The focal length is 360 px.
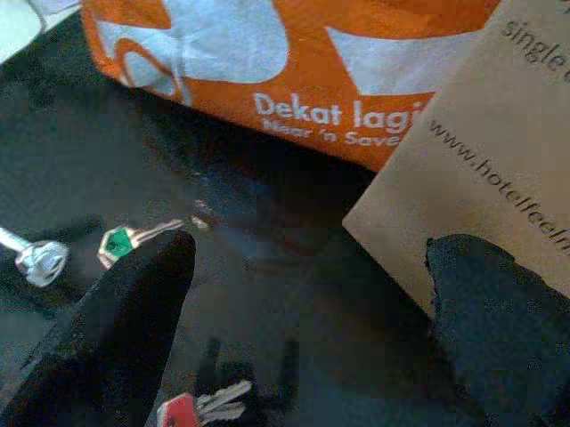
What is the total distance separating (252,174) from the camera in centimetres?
26.6

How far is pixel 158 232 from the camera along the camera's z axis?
0.241 m

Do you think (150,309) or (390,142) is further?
(390,142)

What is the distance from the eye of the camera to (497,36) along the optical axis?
0.372 feet

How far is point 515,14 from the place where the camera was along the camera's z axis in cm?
10.6

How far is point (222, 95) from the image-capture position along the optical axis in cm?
23.5

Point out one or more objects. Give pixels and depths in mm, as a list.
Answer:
- red-capped key [181,412]: 197 mm
- green-capped key [118,241]: 231 mm

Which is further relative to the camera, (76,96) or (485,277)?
(76,96)

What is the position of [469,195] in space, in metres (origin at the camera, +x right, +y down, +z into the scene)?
(0.081, -0.006, 0.156)

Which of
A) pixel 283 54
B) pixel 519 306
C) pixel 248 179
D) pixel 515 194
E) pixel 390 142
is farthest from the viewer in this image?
pixel 248 179

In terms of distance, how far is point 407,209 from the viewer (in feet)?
0.637

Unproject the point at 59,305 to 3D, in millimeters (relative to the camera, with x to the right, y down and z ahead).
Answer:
(-135, 59, 216)

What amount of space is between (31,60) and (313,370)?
316 millimetres

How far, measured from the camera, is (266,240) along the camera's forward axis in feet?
0.816

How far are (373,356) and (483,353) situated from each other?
16.7 cm

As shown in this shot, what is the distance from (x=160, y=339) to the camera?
3.06 inches

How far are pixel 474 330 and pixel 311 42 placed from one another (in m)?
0.148

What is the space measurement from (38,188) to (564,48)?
0.286 metres
